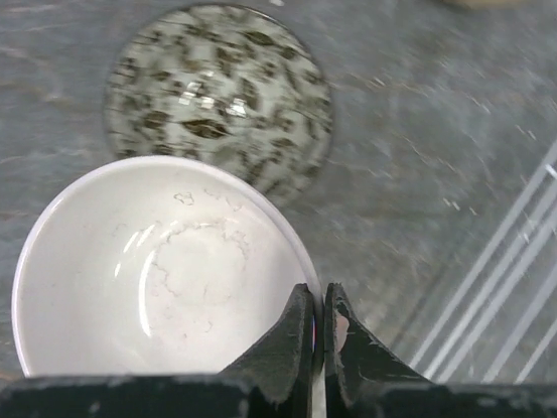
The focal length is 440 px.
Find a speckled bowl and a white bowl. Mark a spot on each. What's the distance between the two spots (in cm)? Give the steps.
Speckled bowl: at (220, 94), depth ≈ 26.8 cm
White bowl: at (163, 264), depth ≈ 17.9 cm
Gap across the image ≈ 10.0 cm
Depth gap = 26.8 − 17.9 = 8.9 cm
Total distance = √(gap across the image² + depth gap²) = √(10.0² + 8.9²) = 13.4 cm
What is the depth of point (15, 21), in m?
0.26
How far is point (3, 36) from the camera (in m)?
0.26
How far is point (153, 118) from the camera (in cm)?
25.1
